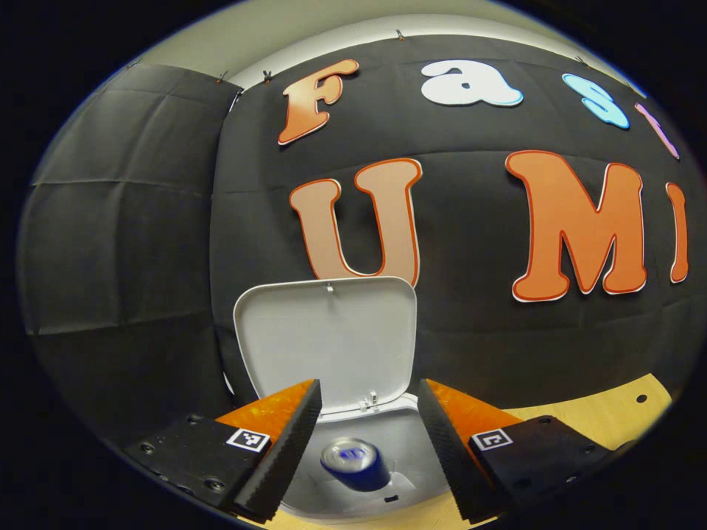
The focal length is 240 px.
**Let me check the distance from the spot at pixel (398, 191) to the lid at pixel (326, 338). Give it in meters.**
Around 0.346 meters, point to point.

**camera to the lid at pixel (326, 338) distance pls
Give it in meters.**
Approximately 0.257 meters.

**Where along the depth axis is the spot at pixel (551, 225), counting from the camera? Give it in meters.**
It's about 0.322 meters away.

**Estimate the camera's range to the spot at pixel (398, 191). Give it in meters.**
Depth: 0.445 meters.

